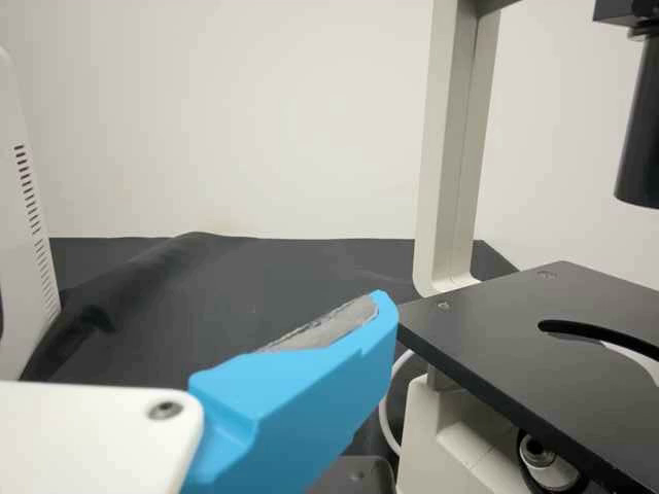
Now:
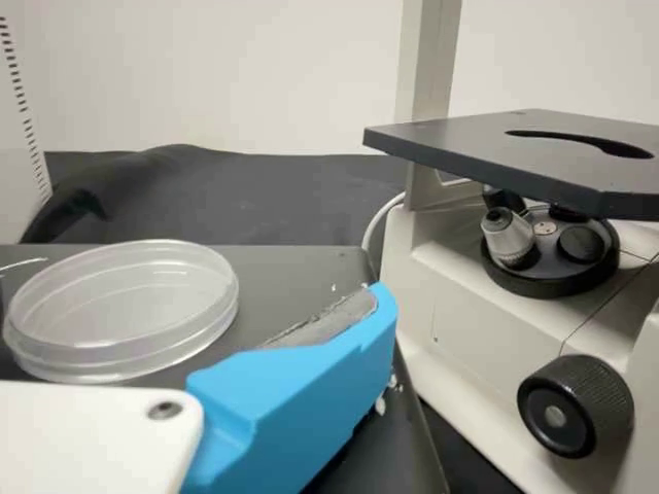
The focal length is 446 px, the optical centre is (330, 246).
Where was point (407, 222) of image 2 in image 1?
[431, 402]
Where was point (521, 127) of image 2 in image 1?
[555, 311]
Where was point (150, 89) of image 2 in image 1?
[166, 185]
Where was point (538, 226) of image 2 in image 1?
hidden
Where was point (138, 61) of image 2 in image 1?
[155, 160]
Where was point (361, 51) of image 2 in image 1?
[372, 153]
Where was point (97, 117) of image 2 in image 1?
[111, 211]
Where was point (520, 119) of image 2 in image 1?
[547, 294]
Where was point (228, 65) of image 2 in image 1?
[242, 164]
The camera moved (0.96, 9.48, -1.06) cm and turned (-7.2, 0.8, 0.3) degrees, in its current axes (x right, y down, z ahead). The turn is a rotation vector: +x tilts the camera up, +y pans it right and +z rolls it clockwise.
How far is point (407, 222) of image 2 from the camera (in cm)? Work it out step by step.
In image 1: (431, 402)
Lens distortion: small
Corrected for the turn = (431, 402) rotated by (7.2, -0.8, -0.3) degrees = (422, 341)
Disparity in y = 341 − 222 = 119 px
Pixels from centre = 341 − 246 = 95 px
Depth = (focal length × move down − pixels from centre × move ahead) ÷ disparity = (446 × 9.48 − 95 × (-1.06)) ÷ 119 = (4228.08 − (-100.7)) ÷ 119 = 4328.78 ÷ 119 = 36.4 cm
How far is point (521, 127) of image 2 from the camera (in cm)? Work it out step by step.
In image 1: (555, 311)
Lens distortion: small
Corrected for the turn = (555, 311) rotated by (7.2, -0.8, -0.3) degrees = (545, 253)
Disparity in y = 253 − 127 = 126 px
Pixels from centre = 253 − 246 = 7 px
Depth = (focal length × move down − pixels from centre × move ahead) ÷ disparity = (446 × 9.48 − 7 × (-1.06)) ÷ 126 = (4228.08 − (-7.42)) ÷ 126 = 4235.5 ÷ 126 = 33.6 cm
